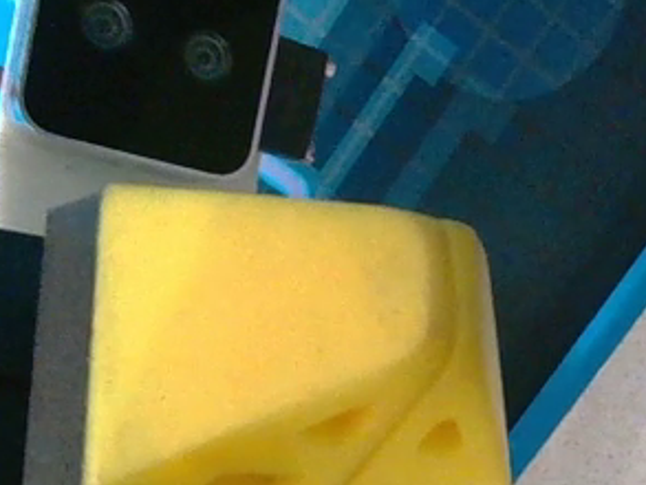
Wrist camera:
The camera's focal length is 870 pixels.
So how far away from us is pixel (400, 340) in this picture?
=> Depth: 0.075 meters.
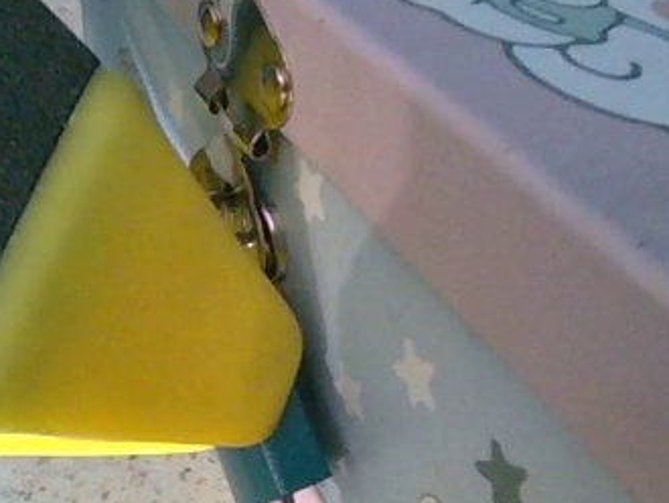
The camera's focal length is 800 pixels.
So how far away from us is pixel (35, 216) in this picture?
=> Depth: 0.066 meters.
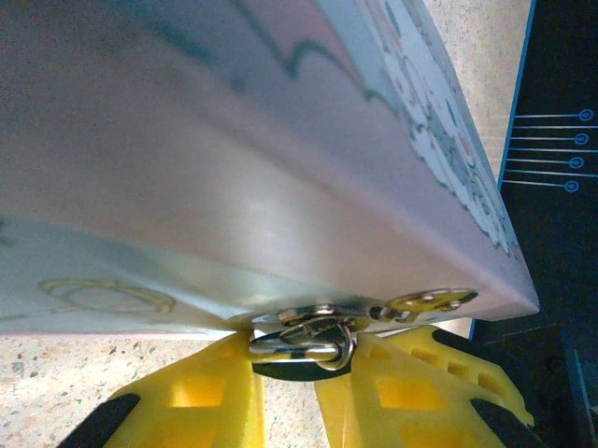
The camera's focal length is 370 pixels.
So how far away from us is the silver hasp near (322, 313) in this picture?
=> Depth: 0.077 meters.
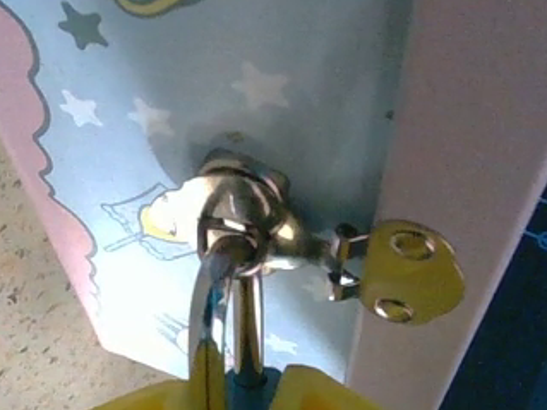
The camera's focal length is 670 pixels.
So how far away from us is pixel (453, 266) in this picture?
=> Depth: 0.079 meters.
